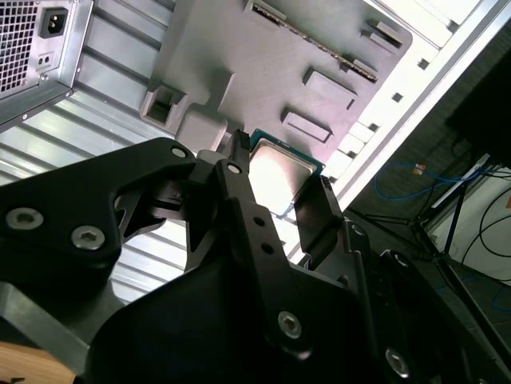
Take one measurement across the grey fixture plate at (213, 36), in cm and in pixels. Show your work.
Real size: about 21.8 cm
Edge pixels: (172, 15), (374, 93)
Size in the image = sqrt((374 - 172)^2 + (93 - 15)^2) = 217 px
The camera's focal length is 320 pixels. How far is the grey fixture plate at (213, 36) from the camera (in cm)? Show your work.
Distance = focal length * real size / size in the image = 320 * 21.8 / 217 = 32.1 cm
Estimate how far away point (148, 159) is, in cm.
9.7
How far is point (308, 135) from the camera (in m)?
0.349
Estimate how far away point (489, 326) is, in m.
0.943
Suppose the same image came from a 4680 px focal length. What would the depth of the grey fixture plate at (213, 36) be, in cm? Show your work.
Distance = focal length * real size / size in the image = 4680 * 21.8 / 217 = 470.2 cm
